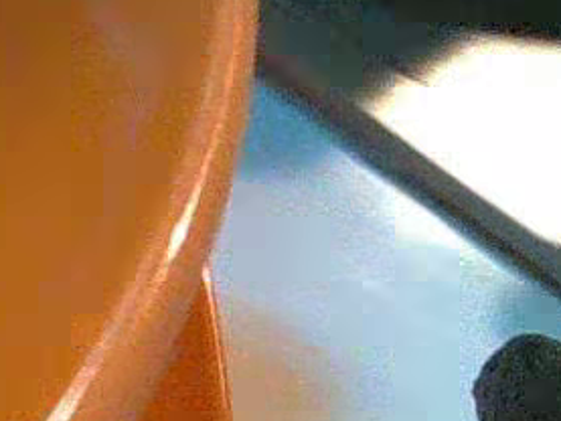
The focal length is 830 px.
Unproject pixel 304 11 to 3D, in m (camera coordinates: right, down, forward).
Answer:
(0.004, -0.041, 0.181)

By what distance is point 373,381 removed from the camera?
140mm

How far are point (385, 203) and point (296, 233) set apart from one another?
0.020m

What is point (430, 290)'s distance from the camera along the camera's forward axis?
154 millimetres

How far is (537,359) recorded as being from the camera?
9.5cm

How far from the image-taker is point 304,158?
162 mm

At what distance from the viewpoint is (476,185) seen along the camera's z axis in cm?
16.9

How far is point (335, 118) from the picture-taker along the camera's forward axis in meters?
0.166

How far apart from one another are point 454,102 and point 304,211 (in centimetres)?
4.6

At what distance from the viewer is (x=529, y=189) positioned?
0.569ft

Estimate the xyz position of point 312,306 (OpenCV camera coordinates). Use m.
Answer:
(0.005, 0.017, 0.143)

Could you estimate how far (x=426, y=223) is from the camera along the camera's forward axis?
0.529 ft

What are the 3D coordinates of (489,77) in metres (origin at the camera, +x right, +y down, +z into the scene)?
(0.043, -0.028, 0.190)

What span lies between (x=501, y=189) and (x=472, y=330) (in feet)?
0.105

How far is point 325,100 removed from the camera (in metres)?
0.167

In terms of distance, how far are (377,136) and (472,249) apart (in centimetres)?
2.8

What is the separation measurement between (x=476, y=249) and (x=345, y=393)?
0.042 metres
